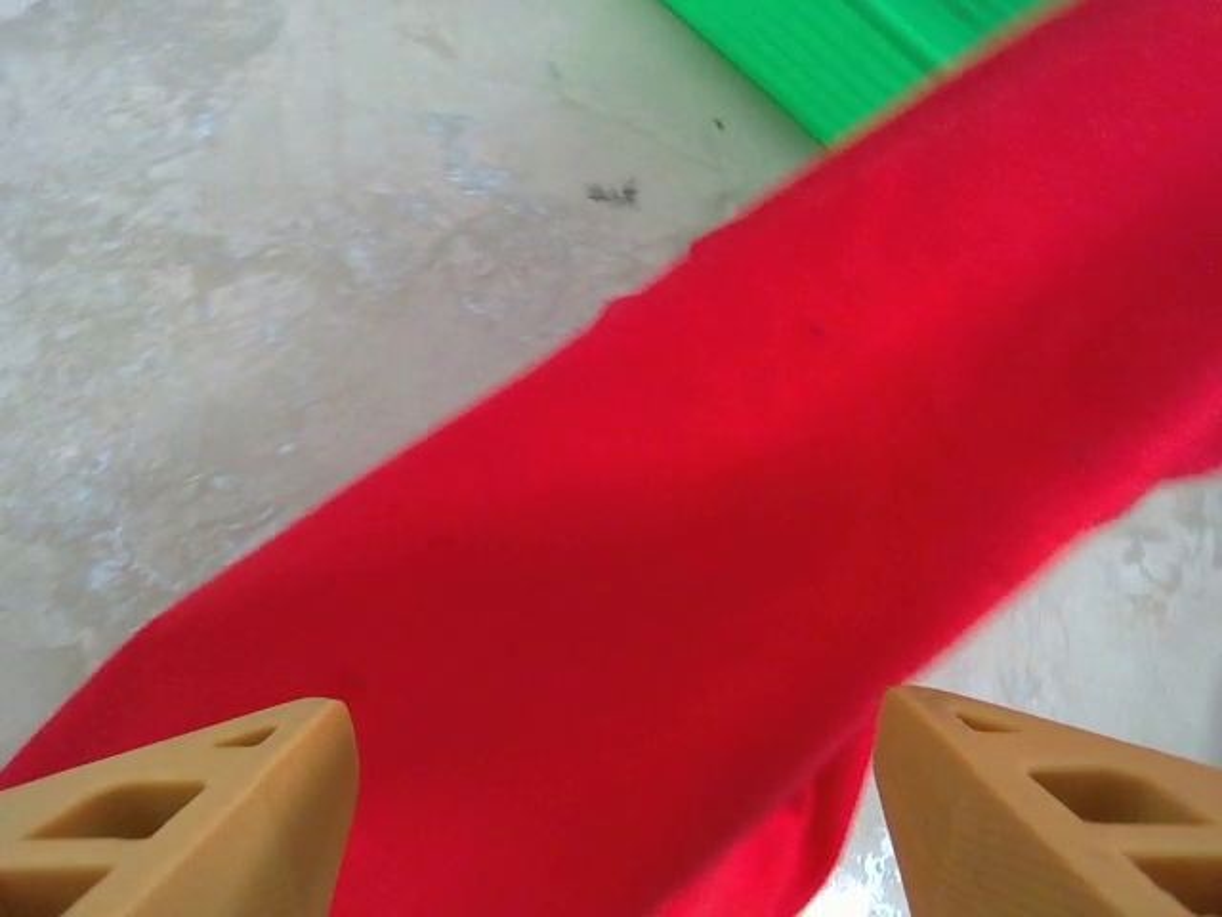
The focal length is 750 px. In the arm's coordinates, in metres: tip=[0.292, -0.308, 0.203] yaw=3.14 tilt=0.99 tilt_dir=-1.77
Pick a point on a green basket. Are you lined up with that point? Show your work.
Green basket: pixel (837, 62)
Going straight down, the gripper lands at: (448, 807)
Error right in the picture: about 0.163 m
Error up in the picture: about 0.367 m
Picture right, in the arm's axes = (cos(yaw), sin(yaw)) = (cos(3.14), sin(3.14)) = (-1.000, 0.002)
Picture up, in the arm's axes = (-sin(yaw), cos(yaw)) = (-0.002, -1.000)
Move = error right * picture right + error up * picture up = 0.163 * (-1.000, 0.002) + 0.367 * (-0.002, -1.000) = (-0.164, -0.367) m
Target = tip + move = (0.292, -0.308) + (-0.164, -0.367) = (0.128, -0.675) m
Length of the move = sqrt((-0.164)^2 + (-0.367)^2) = 0.402 m
Lined up (within 0.02 m)? 0.402 >= 0.02, so no
